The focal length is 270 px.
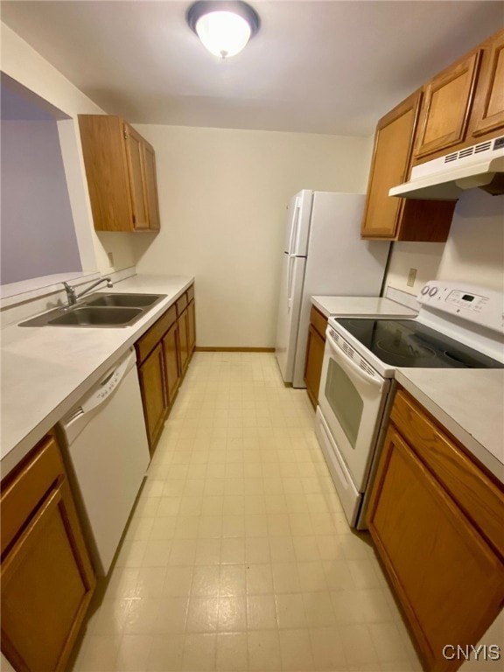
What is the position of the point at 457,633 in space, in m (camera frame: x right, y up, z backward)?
(0.56, -0.82, -0.74)

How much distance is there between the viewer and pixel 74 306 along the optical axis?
1.71m

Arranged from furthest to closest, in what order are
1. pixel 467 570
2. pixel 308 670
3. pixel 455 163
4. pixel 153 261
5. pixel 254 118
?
1. pixel 153 261
2. pixel 254 118
3. pixel 455 163
4. pixel 308 670
5. pixel 467 570

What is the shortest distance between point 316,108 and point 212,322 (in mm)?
2178

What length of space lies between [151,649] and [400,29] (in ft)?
9.06

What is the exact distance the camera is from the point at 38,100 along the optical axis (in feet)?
5.23

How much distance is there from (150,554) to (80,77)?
2.78 metres

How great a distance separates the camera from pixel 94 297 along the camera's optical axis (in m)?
1.96

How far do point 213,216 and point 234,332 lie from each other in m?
1.30

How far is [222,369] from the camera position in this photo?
9.53 ft

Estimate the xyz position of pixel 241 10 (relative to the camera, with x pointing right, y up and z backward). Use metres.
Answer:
(-0.05, 1.40, -1.17)

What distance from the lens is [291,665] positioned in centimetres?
95

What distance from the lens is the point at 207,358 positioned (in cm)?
317

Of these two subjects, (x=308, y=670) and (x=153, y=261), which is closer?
(x=308, y=670)

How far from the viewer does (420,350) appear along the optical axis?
1.27m

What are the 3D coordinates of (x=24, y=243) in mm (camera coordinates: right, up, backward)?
(-2559, 1040, -3055)

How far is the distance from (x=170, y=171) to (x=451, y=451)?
10.0ft

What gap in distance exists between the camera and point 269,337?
3.30 meters

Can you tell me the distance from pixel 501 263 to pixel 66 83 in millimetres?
2770

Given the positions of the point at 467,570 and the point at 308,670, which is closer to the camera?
the point at 467,570

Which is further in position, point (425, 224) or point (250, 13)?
point (425, 224)

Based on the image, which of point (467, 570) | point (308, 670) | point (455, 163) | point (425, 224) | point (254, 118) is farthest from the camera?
point (254, 118)

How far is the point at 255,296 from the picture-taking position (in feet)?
10.3
